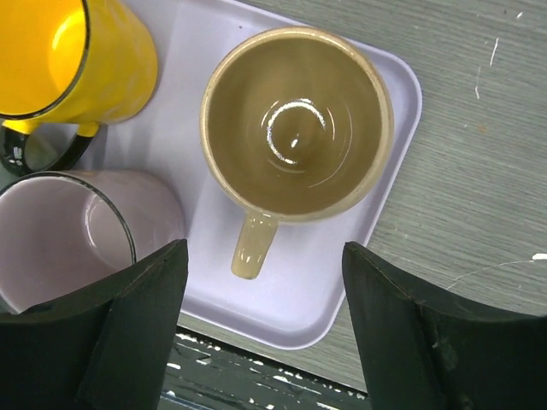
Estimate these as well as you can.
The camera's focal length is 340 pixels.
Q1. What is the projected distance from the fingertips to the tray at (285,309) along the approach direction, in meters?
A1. roughly 0.024 m

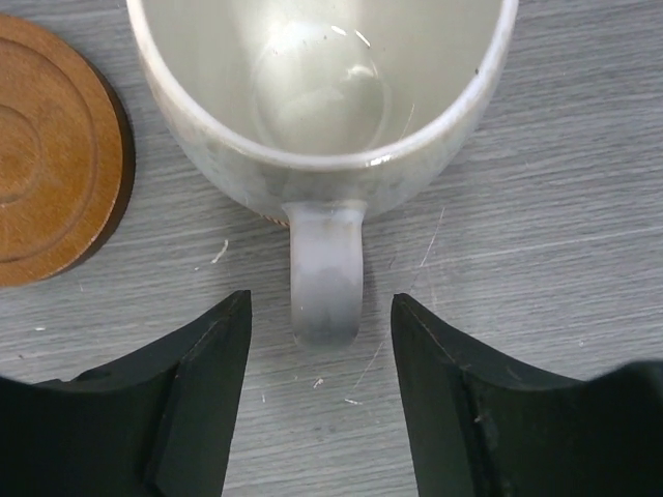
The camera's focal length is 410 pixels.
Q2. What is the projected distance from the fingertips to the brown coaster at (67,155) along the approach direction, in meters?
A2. roughly 0.054 m

